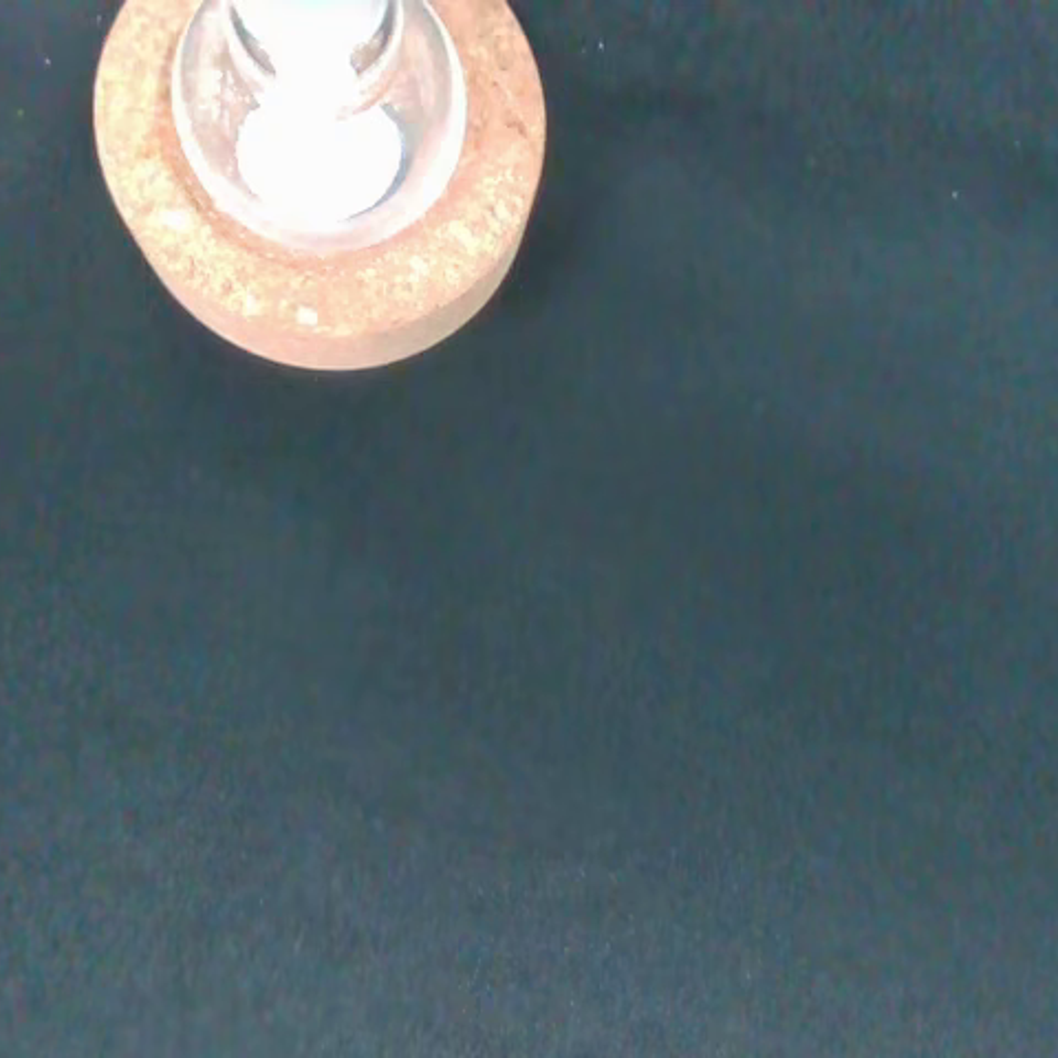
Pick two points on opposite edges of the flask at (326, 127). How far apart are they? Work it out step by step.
True span ≈ 4.8 cm
Edges: (177, 127), (463, 127)
Span in the image = 463 - 177 = 286 px
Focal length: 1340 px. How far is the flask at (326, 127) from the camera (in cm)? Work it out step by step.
Depth = focal length · true span / span in the image = 1340 · 4.8 / 286 = 22.5 cm
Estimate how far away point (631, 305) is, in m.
0.268
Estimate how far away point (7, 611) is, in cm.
24.9
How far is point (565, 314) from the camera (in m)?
0.267
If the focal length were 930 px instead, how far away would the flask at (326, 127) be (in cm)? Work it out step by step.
Depth = focal length · true span / span in the image = 930 · 4.8 / 286 = 15.6 cm
